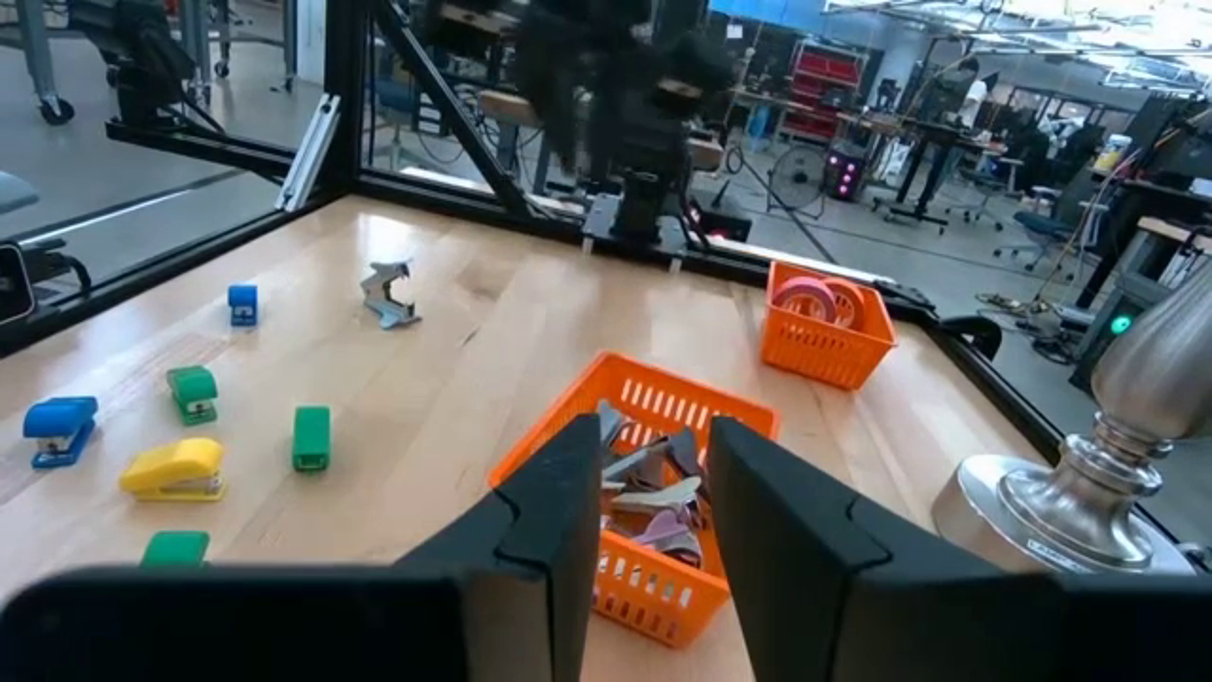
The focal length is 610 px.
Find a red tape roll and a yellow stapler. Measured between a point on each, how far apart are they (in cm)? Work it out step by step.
Red tape roll: pixel (802, 296), depth ~ 58.6 cm
Yellow stapler: pixel (171, 474), depth ~ 27.0 cm
Gap across the image ~ 39.6 cm
Depth gap = 58.6 - 27.0 = 31.6 cm
Total distance = sqrt(gap across the image**2 + depth gap**2) = sqrt(39.6**2 + 31.6**2) = 50.7 cm
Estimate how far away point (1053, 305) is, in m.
3.534
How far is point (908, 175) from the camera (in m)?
3.944
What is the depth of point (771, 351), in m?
0.542
